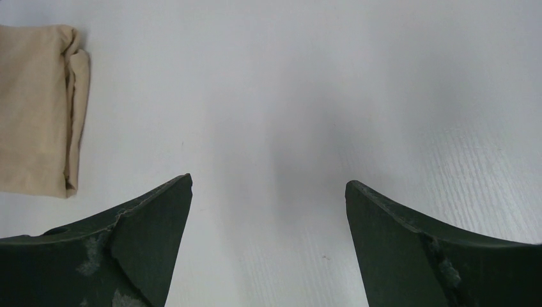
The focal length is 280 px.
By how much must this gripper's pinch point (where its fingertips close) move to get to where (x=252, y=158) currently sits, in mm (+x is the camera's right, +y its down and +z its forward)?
(-16, -13, 113)

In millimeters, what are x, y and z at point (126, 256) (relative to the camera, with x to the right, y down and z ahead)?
(-45, 32, 85)

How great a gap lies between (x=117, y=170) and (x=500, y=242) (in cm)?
36.3

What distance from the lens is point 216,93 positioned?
28.6 cm

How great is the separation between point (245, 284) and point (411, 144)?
0.19 m

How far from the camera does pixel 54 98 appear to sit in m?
0.35

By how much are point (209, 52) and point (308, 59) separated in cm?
11.2

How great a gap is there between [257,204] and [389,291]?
0.559 ft

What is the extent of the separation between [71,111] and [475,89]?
451mm

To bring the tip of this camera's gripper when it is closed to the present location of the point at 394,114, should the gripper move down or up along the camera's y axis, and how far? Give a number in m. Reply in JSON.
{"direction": "up", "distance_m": 0.048}

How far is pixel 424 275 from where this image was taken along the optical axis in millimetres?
73

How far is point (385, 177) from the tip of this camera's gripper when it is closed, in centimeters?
11.1

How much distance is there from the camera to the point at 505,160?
0.605 feet

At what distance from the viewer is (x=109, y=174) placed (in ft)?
1.12

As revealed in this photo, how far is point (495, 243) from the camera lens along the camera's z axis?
0.220 feet

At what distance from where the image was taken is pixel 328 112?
0.24 m

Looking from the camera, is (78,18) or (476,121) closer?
(476,121)

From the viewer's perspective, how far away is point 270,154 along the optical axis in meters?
0.26

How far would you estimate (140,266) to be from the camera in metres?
0.09

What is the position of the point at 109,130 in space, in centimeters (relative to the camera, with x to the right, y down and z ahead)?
(-20.7, -3.0, 34.8)

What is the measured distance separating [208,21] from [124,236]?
0.909 ft

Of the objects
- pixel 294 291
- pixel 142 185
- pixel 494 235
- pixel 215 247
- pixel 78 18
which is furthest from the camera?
pixel 78 18

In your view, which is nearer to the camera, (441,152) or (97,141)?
(441,152)

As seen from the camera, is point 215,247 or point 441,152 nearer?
point 441,152

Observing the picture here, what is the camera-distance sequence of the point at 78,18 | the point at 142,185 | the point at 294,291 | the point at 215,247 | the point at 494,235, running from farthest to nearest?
1. the point at 78,18
2. the point at 142,185
3. the point at 215,247
4. the point at 294,291
5. the point at 494,235

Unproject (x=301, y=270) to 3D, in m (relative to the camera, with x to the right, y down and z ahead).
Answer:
(0.025, 0.099, 0.234)

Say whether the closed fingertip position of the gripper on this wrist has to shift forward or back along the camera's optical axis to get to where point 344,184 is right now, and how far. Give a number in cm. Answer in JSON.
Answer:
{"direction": "forward", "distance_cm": 7.6}
